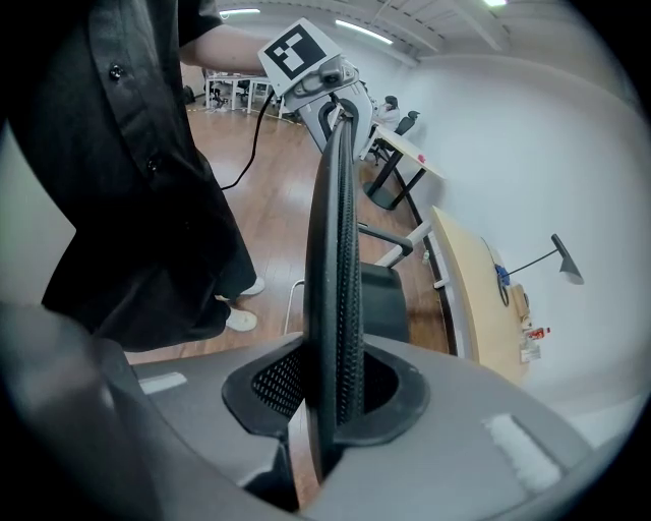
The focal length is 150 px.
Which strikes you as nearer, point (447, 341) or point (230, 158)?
point (447, 341)

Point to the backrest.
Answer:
[336, 253]

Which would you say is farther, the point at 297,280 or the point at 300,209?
the point at 300,209

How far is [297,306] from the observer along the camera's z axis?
989mm

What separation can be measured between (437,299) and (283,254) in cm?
166.2

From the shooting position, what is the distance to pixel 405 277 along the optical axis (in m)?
1.456

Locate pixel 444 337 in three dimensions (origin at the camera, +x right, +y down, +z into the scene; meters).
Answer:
(1.190, 0.837, 1.245)

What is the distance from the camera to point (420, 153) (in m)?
1.498

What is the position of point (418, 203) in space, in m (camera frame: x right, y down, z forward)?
(1.386, -0.809, 2.086)

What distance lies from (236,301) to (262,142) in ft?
7.291

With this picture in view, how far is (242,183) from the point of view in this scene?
1354 millimetres

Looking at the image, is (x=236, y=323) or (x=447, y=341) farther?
(x=447, y=341)

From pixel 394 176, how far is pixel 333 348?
323.3 centimetres

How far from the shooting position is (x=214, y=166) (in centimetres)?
136.8

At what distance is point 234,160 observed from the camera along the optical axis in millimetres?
1507

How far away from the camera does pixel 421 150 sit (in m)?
2.072

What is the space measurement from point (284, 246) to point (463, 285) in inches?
44.29

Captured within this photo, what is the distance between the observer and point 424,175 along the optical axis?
200.0cm
